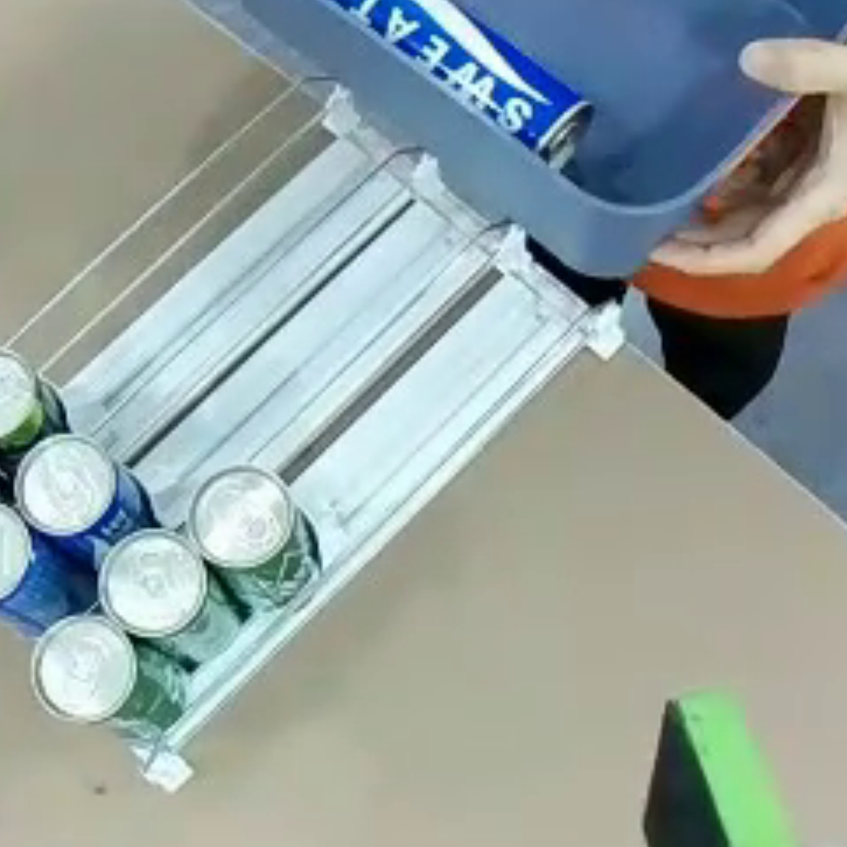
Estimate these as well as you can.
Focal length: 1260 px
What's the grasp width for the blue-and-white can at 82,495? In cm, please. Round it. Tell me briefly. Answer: To grasp the blue-and-white can at 82,495, the gripper must open about 6 cm.
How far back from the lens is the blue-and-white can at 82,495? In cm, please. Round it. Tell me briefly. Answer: The estimated depth of the blue-and-white can at 82,495 from the camera is 61 cm.
